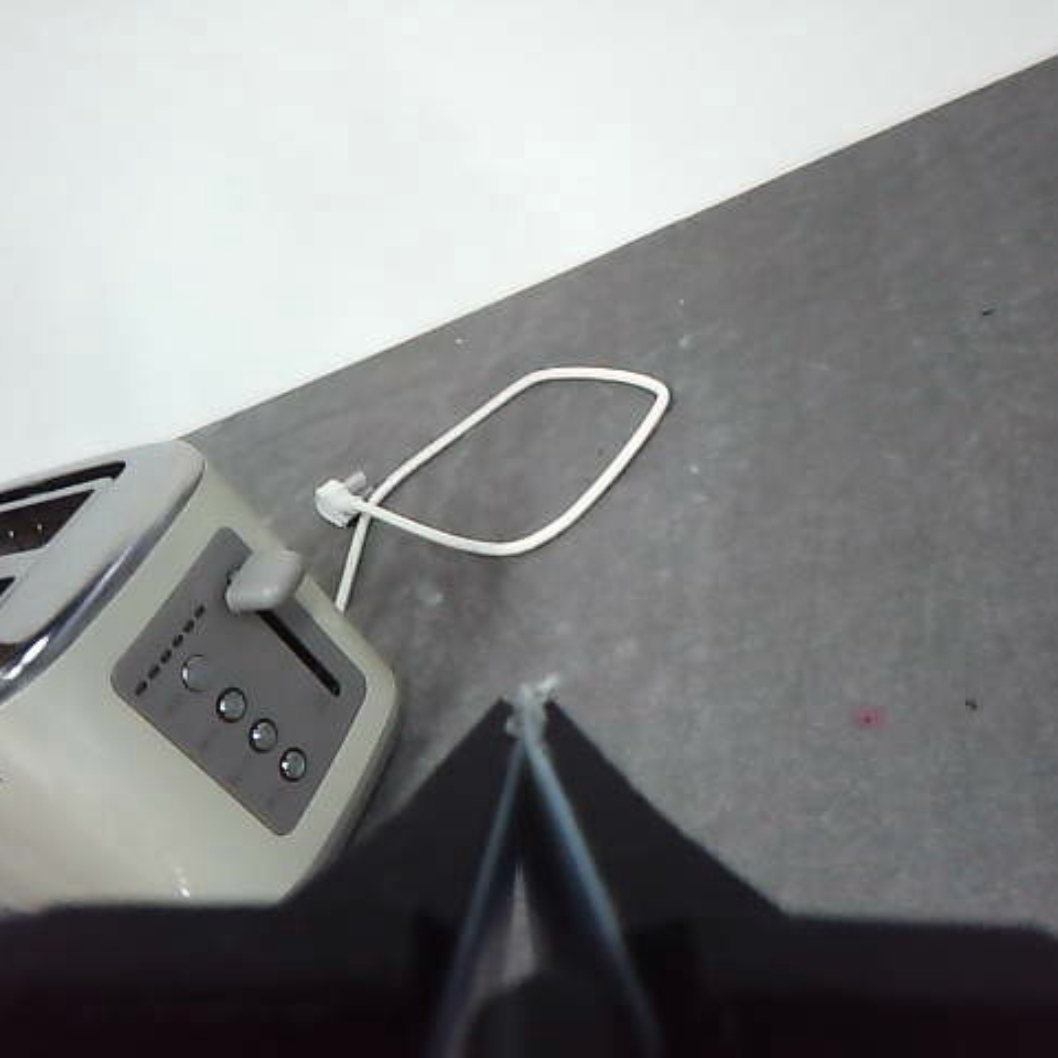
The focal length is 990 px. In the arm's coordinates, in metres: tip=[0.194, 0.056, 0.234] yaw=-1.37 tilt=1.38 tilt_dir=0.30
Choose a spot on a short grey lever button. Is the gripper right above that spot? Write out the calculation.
Short grey lever button: at (265, 580)
Going straight down, the gripper lands: below the picture
Error right in the picture ≈ -0.157 m
Error up in the picture ≈ 0.215 m
Picture right, in the arm's axes = (cos(yaw), sin(yaw)) = (cos(-1.37), sin(-1.37)) = (0.199, -0.980)
Picture up, in the arm's axes = (-sin(yaw), cos(yaw)) = (0.980, 0.199)
Move = error right · picture right + error up · picture up = -0.157 · (0.199, -0.980) + 0.215 · (0.980, 0.199) = (0.179, 0.197) m
Target = tip + move = (0.194, 0.056) + (0.179, 0.197) = (0.373, 0.253) m
Length of the move = √(0.179² + 0.197²) = 0.266 m
Lined up (within 0.02 m)? 0.266 ≥ 0.02, so no
